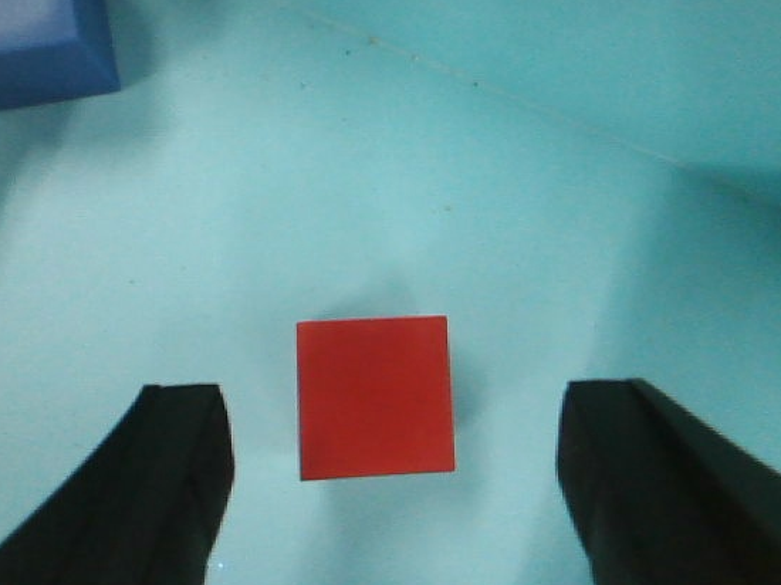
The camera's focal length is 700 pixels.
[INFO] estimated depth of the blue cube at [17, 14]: 17 cm
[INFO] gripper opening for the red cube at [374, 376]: 4 cm
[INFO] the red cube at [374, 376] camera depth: 16 cm
